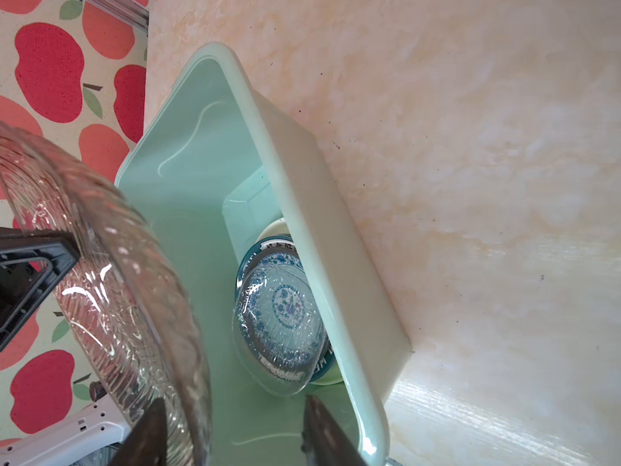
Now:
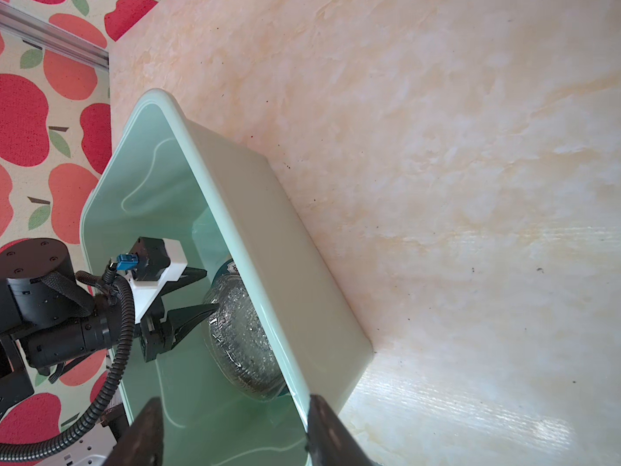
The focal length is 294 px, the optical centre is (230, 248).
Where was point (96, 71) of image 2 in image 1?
[134, 30]
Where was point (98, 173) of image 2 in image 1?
[130, 137]
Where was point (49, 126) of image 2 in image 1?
[83, 83]
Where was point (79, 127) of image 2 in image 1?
[113, 88]
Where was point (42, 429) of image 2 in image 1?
[55, 385]
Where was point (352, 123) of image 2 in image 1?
[418, 104]
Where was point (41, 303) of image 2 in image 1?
moved
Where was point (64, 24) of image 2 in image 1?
out of view
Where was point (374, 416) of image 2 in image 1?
[404, 417]
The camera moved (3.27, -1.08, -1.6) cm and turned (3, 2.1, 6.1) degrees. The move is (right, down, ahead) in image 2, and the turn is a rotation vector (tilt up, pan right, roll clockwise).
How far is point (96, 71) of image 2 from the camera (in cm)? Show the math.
Same point in image 1: (134, 30)
Lens distortion: small, but non-square pixels can throw off triangulation
Depth: about 80.1 cm
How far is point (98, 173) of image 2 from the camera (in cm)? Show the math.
Same point in image 1: (130, 137)
Lens distortion: small, but non-square pixels can throw off triangulation
Depth: about 80.3 cm
